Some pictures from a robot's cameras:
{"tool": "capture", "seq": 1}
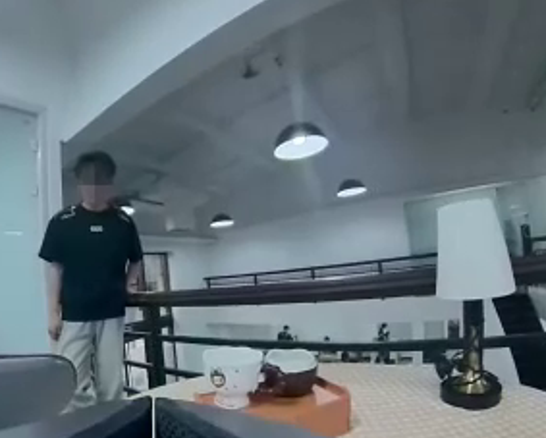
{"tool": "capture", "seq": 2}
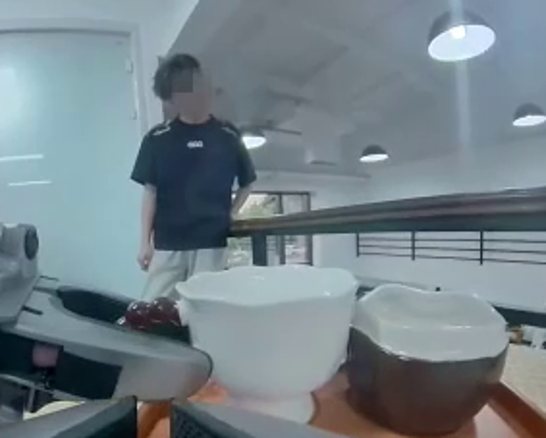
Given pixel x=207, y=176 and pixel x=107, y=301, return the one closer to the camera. pixel x=107, y=301
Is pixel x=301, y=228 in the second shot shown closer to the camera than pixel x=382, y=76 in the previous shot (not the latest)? yes
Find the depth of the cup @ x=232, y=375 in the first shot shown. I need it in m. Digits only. 0.45
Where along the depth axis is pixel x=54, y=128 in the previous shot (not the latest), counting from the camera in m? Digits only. 1.64
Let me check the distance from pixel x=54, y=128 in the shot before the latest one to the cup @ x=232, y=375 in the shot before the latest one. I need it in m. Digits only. 2.07
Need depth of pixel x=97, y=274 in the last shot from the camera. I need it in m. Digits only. 1.41
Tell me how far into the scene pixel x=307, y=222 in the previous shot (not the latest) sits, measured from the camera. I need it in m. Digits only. 6.26
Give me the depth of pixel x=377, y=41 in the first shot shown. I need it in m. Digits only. 3.04
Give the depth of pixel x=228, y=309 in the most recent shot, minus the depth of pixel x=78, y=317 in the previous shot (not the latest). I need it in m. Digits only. -1.02
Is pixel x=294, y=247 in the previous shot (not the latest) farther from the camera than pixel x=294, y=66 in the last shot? yes
